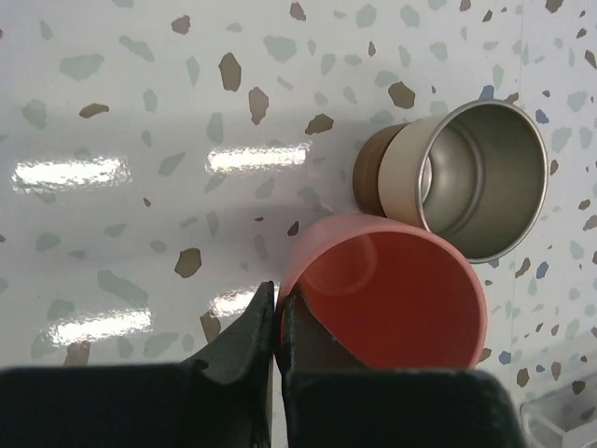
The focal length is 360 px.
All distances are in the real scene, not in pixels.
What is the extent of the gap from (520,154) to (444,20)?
11.5cm

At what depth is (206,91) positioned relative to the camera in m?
0.203

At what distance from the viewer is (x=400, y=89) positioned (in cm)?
24.0

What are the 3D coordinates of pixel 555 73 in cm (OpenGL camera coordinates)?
(19.4, 11.9, -27.8)

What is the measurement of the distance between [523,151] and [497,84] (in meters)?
0.105

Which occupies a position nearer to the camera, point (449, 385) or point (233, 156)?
point (449, 385)

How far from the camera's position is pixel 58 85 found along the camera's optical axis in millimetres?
182

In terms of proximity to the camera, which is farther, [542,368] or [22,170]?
[542,368]

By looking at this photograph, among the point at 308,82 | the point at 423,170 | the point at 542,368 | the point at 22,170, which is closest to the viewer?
the point at 423,170

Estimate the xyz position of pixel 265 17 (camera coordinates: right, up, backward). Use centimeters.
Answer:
(-2.2, 12.0, -20.7)

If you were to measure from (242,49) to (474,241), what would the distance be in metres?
0.169

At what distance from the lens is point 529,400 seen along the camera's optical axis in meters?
0.330

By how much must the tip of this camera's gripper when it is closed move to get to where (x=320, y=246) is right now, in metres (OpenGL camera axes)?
(0.014, 0.018, 0.023)

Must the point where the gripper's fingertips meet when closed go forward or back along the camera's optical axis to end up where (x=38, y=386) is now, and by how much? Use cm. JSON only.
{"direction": "back", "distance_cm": 11.6}

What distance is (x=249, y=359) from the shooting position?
74 millimetres

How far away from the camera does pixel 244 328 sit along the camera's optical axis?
9.6 centimetres

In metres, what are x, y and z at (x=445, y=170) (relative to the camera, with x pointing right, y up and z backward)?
(0.093, 0.037, -0.238)

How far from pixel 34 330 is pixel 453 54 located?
31.0 cm

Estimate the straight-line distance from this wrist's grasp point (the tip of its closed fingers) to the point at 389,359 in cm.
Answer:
5.9

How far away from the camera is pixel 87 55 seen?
0.183 metres

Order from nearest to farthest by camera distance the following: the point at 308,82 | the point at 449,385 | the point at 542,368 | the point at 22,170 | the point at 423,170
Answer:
the point at 449,385 < the point at 423,170 < the point at 22,170 < the point at 308,82 < the point at 542,368

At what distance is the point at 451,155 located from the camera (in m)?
0.227

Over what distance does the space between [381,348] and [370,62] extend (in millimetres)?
173

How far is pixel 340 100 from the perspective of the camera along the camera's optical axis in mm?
229

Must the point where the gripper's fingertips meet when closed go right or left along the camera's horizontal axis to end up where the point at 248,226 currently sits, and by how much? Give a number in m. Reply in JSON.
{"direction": "left", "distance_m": 0.026}

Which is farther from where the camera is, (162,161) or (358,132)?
(358,132)
